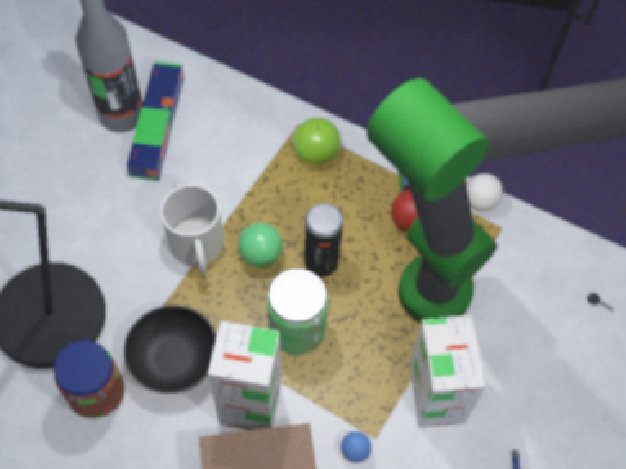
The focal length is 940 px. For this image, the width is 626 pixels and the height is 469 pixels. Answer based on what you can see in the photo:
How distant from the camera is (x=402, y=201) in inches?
55.11

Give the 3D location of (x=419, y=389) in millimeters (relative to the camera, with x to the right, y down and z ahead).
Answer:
(143, 209, 1267)

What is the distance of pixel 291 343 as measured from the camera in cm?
130.0

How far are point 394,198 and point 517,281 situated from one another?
225mm

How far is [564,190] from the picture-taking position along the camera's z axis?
90.26 inches

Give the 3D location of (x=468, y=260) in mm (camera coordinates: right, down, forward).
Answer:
(195, 33, 1195)

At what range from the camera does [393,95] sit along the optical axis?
912 mm

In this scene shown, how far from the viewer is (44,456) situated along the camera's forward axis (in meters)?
1.262

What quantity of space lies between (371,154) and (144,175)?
0.360m

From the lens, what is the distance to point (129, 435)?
1279 millimetres

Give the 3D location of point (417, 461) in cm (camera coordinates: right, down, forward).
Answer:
(14.2, 30.8, 127.2)

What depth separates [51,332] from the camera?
4.365ft

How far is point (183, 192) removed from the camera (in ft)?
4.499

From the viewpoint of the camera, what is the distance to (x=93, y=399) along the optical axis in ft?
3.998
